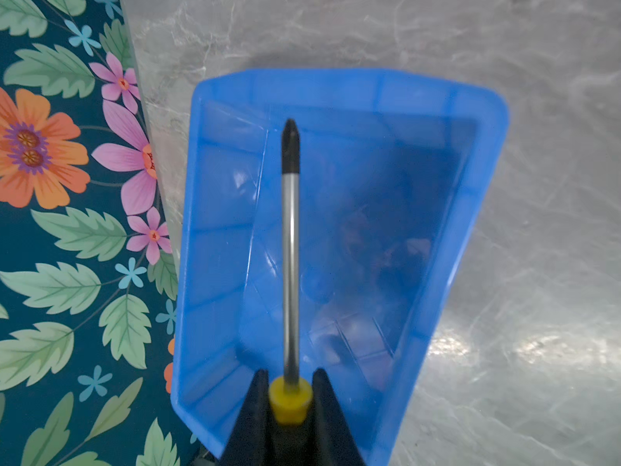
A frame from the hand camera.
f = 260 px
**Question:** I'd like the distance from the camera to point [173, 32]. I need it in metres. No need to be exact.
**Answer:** 0.22 metres.

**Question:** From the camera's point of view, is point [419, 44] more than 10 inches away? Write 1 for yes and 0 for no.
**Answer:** 0

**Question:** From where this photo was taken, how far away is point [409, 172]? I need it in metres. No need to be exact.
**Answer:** 0.14 metres.

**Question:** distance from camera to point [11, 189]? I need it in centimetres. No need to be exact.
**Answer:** 21 centimetres.

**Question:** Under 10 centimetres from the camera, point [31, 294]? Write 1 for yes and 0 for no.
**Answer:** 0

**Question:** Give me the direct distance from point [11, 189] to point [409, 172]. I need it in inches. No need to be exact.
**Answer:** 12 inches.

